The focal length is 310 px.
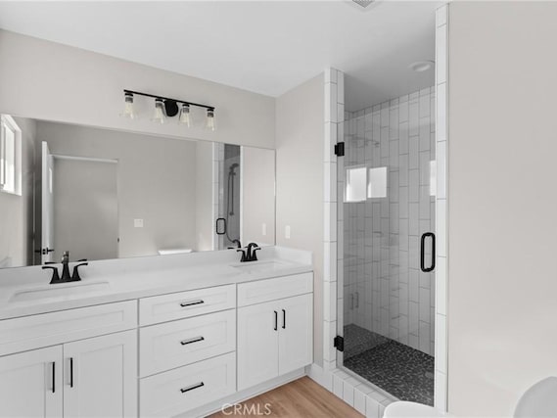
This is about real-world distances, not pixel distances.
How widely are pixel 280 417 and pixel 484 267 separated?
1512 millimetres

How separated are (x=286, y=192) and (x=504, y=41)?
1.77 m

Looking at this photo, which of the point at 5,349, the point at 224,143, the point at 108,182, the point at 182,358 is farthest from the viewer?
the point at 224,143

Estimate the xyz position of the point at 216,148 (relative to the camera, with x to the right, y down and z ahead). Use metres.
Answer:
(-0.52, -0.51, 2.60)

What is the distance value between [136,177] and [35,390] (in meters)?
1.36

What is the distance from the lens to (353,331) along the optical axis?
259cm

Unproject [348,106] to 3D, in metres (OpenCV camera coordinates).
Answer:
(0.67, -0.99, 2.98)

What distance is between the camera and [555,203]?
48.6 inches

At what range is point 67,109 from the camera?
1.99m

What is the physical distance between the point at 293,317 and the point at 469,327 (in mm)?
1201

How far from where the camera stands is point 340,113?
7.79 feet

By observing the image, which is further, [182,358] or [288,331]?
[288,331]

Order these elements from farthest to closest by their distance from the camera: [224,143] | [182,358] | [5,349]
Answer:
[224,143], [182,358], [5,349]

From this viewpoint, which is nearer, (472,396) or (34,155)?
(472,396)

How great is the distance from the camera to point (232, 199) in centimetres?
270

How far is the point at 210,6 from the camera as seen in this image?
1638 millimetres

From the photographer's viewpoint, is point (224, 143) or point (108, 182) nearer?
point (108, 182)

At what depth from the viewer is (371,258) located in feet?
8.55

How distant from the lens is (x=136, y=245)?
2.26 m

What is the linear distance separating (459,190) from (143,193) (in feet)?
6.78

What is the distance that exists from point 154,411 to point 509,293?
1929mm

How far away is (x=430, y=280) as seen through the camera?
2424 mm

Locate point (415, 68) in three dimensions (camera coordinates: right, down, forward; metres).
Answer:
(1.01, -1.04, 2.28)
